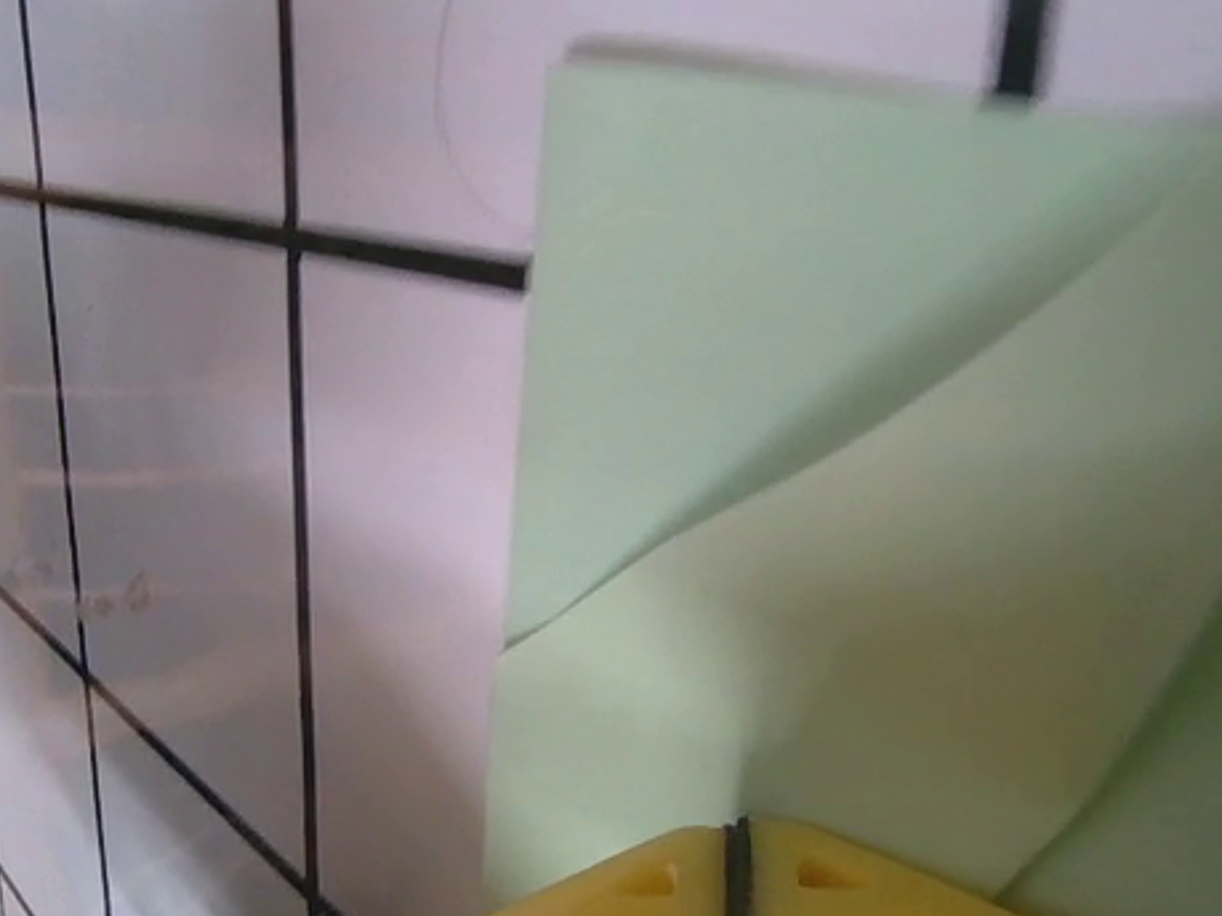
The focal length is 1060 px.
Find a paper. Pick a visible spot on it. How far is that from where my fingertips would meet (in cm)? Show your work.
Where the fingertips would meet: at (741, 884), depth ≈ 9.3 cm
Paper: at (911, 645), depth ≈ 8.1 cm
Ahead = object depth - fingertip depth = 8.1 - 9.3 = -1.2 cm
Right of the fingertips ≈ 1.3 cm
Down from the fingertips ≈ -2.3 cm
Total distance = √(ahead² + right² + down²) = √((-1.2)² + 1.3² + (-2.3)²) = 2.9 cm
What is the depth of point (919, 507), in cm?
7.9
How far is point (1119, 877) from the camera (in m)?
0.07
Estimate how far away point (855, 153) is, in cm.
7.8
